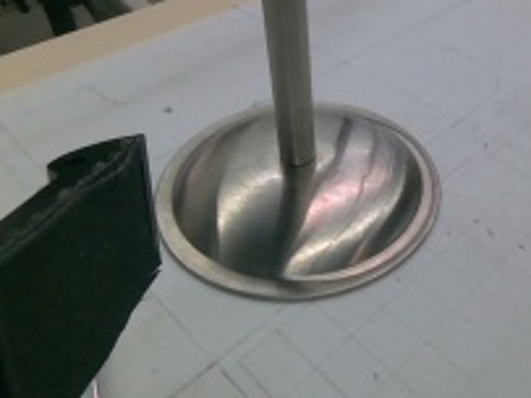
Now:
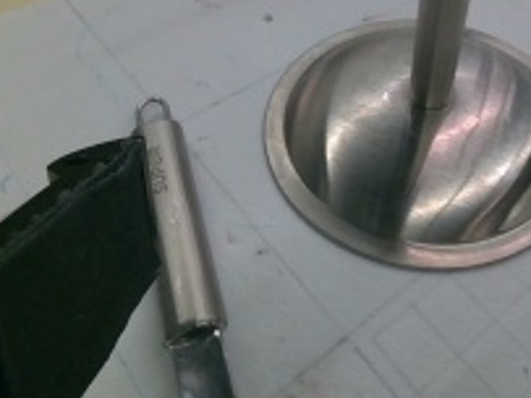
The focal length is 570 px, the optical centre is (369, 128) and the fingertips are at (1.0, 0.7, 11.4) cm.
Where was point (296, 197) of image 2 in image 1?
[178, 250]
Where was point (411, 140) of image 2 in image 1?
[284, 195]
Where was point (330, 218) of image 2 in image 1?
[208, 264]
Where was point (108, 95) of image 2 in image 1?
[14, 181]
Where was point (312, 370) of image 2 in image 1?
[181, 393]
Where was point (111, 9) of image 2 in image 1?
[26, 112]
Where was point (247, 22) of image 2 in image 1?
[148, 114]
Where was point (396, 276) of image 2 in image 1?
[264, 307]
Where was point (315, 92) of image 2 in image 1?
[206, 165]
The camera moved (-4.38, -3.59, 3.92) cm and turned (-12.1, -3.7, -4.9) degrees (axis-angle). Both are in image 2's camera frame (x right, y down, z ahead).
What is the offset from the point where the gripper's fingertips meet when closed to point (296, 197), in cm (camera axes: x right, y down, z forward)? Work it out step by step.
Same point in image 1: (178, 250)
Lens distortion: small
Corrected for the turn = (178, 250) rotated by (12.1, 3.7, 4.9) degrees = (217, 112)
Shift in y = 112 - 197 = -85 px
Pixels from centre = 112 - 128 = -16 px
Depth = (focal length * move down - pixels from centre * move ahead) / shift = (570 * (-3.59) - (-16) * 3.92) / (-85) = (-2046.3 - (-62.72)) / (-85) = -1983.58 / (-85) = 23.3 cm
Right of the camera = (x - centre x) * depth / focal length = (296 - 369) * 23.3 / 570 = -3.0 cm
Down from the camera = (y - centre y) * depth / focal length = (197 - 128) * 23.3 / 570 = 2.8 cm
Offset = (right, down, depth) - fingertips = (-3.0, 2.8, 23.3) - (1.0, 0.7, 11.4) = (-4.0, 2.1, 11.9) cm
Would the fingertips close on that exact spot? no
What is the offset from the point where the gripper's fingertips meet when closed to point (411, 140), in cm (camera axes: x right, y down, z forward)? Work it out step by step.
Same point in image 1: (284, 195)
Lens distortion: small
Corrected for the turn = (284, 195) rotated by (12.1, 3.7, 4.9) degrees = (321, 68)
Shift in x = 321 - 411 = -90 px
Pixels from centre = 321 - 369 = -48 px
Depth = (focal length * move right - pixels from centre * move ahead) / shift = (570 * (-4.38) - (-48) * 3.92) / (-90) = (-2496.6 - (-188.16)) / (-90) = -2308.44 / (-90) = 25.6 cm
Right of the camera = (x - centre x) * depth / focal length = (411 - 369) * 25.6 / 570 = 1.9 cm
Down from the camera = (y - centre y) * depth / focal length = (140 - 128) * 25.6 / 570 = 0.5 cm
Offset = (right, down, depth) - fingertips = (1.9, 0.5, 25.6) - (1.0, 0.7, 11.4) = (0.9, -0.2, 14.2) cm
Would the fingertips close on that exact spot? no
